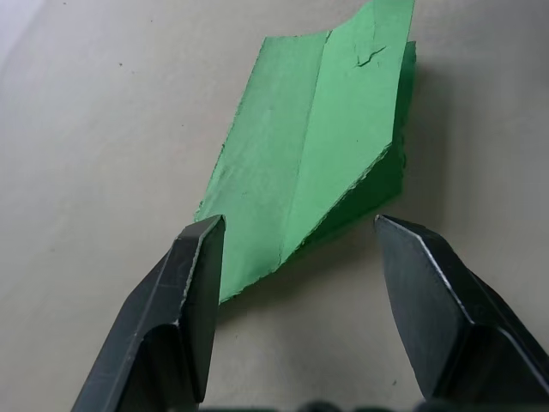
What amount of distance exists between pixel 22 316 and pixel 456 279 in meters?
0.135

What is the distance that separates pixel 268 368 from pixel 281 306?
1.9cm

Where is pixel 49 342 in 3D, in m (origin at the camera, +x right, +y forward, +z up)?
(-0.075, 0.111, -0.045)

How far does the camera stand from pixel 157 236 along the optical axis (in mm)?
124

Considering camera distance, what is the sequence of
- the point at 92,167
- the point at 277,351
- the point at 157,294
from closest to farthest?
1. the point at 157,294
2. the point at 277,351
3. the point at 92,167

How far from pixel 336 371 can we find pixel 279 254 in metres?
0.038

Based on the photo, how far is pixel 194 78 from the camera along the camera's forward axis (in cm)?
15.9

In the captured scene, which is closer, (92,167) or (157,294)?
(157,294)

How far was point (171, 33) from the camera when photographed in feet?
0.569

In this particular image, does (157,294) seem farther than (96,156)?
No

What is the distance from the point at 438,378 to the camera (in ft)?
0.213

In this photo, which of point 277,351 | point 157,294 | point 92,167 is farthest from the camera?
point 92,167

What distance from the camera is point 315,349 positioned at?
10.2 centimetres

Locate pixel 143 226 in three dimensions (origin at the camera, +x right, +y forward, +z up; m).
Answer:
(-0.049, 0.127, -0.008)

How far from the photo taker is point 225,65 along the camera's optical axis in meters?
0.161

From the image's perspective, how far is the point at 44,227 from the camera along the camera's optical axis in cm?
13.1

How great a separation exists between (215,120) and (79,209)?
2.61 inches

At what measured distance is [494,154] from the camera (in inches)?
5.07

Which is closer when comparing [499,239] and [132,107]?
[499,239]

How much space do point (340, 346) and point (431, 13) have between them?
0.163m

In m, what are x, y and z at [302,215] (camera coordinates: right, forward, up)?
(0.009, 0.111, -0.003)

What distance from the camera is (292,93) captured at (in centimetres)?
14.4

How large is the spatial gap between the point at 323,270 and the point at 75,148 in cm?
11.9
